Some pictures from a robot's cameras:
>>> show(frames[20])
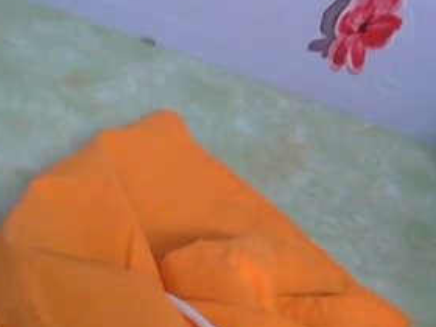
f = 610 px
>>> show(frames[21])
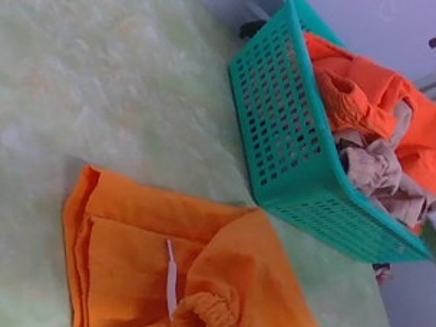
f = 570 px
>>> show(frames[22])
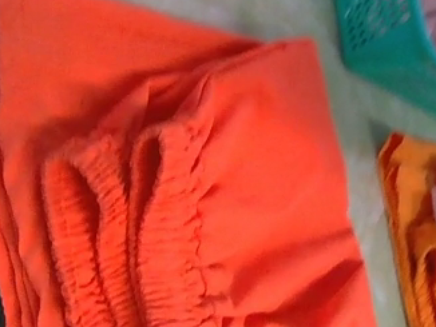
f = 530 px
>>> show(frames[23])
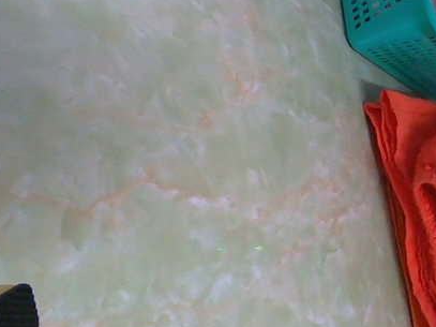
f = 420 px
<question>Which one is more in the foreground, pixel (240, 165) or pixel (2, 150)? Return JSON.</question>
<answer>{"answer": "pixel (2, 150)"}</answer>
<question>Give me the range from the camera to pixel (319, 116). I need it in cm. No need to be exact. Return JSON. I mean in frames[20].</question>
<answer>{"answer_cm": 71}</answer>
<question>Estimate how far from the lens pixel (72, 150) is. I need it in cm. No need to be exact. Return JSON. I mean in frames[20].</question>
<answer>{"answer_cm": 51}</answer>
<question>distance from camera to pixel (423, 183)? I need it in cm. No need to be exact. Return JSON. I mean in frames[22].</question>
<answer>{"answer_cm": 58}</answer>
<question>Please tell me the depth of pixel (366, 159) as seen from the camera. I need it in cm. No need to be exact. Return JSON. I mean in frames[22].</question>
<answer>{"answer_cm": 54}</answer>
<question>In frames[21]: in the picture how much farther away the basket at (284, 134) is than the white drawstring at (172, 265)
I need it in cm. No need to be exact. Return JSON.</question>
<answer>{"answer_cm": 18}</answer>
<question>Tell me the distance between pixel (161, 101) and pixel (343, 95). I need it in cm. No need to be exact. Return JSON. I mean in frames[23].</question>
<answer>{"answer_cm": 25}</answer>
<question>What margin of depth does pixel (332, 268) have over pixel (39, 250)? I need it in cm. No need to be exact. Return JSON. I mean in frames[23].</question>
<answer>{"answer_cm": 16}</answer>
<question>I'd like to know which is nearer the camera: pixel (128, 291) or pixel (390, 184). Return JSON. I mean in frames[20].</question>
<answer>{"answer": "pixel (128, 291)"}</answer>
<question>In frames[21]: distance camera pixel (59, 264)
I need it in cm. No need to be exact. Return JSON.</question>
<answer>{"answer_cm": 33}</answer>
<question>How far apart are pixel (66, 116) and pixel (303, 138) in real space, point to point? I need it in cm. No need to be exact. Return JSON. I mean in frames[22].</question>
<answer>{"answer_cm": 17}</answer>
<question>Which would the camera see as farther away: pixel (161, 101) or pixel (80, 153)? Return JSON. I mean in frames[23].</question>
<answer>{"answer": "pixel (161, 101)"}</answer>
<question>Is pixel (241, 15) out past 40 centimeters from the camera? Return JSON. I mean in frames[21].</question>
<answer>{"answer": true}</answer>
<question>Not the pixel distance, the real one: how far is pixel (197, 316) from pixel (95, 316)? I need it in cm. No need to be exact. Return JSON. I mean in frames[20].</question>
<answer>{"answer_cm": 6}</answer>
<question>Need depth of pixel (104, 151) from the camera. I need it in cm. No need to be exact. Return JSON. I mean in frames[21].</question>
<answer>{"answer_cm": 41}</answer>
